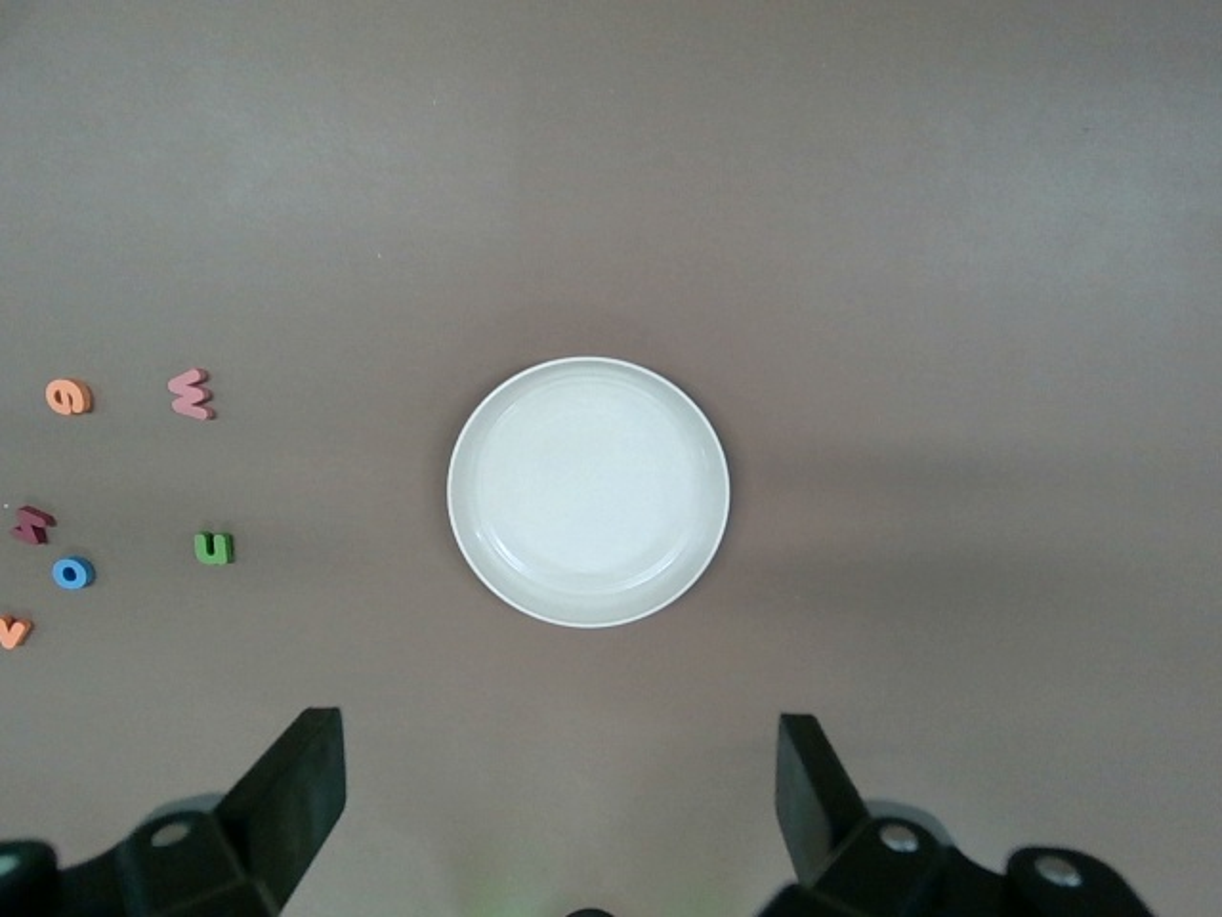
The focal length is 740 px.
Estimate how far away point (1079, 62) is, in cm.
47.6
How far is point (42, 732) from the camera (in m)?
0.594
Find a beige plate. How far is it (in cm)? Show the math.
Position in the image: (587, 490)
Opposite edges: (447, 492), (730, 492)
Size in the image = 730 - 447 = 283 px
Real size ≈ 19.9 cm
Depth = focal length * real size / size in the image = 740 * 19.9 / 283 = 52.0 cm
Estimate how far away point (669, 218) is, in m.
0.498
